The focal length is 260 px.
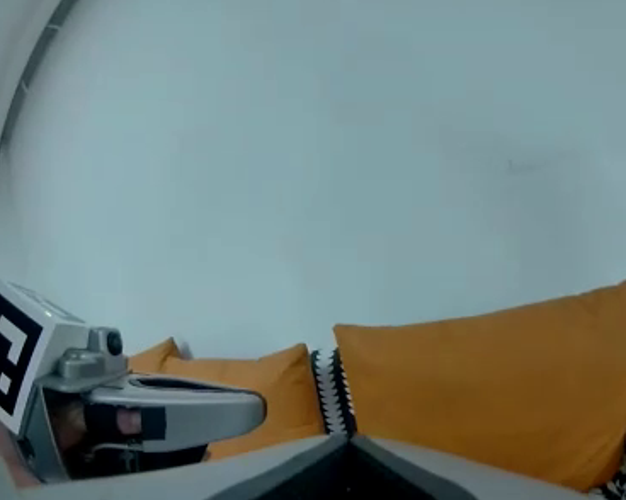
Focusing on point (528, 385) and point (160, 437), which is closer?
point (160, 437)

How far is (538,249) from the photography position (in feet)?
1.314

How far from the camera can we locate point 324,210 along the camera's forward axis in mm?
575

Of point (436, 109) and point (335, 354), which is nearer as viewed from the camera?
point (436, 109)

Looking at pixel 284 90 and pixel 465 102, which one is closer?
pixel 465 102

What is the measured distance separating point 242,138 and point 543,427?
84.7 cm

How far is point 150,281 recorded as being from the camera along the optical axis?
2.807ft

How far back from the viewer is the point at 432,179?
477mm

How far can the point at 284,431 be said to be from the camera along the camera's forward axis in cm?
42.2

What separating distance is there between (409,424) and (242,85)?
0.822 m

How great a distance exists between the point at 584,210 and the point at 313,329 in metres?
0.669

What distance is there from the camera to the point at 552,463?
0.659ft

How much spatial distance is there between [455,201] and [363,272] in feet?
0.796

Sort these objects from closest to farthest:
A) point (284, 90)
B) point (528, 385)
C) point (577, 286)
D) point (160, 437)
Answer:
1. point (160, 437)
2. point (528, 385)
3. point (577, 286)
4. point (284, 90)

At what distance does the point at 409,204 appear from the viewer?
501 millimetres

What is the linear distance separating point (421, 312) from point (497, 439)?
297mm

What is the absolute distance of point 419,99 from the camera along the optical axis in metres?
0.471

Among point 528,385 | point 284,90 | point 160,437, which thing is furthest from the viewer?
point 284,90

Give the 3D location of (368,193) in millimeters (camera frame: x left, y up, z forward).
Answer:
(-112, 121, 532)

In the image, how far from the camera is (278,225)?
2.049ft

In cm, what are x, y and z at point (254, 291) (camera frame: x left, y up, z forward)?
(15.7, -10.7, 67.5)

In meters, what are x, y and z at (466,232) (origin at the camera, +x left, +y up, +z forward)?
(-0.301, 0.047, 0.459)

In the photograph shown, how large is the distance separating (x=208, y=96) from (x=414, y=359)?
2.626ft
